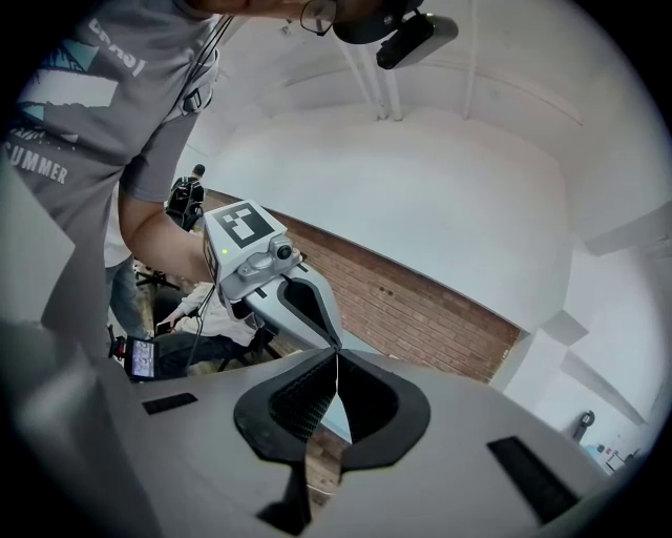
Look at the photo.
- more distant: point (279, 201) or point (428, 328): point (279, 201)
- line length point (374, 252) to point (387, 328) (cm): 56.6
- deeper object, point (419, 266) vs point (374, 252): point (374, 252)
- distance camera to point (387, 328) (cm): 110.6
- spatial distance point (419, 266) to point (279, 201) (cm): 147.4
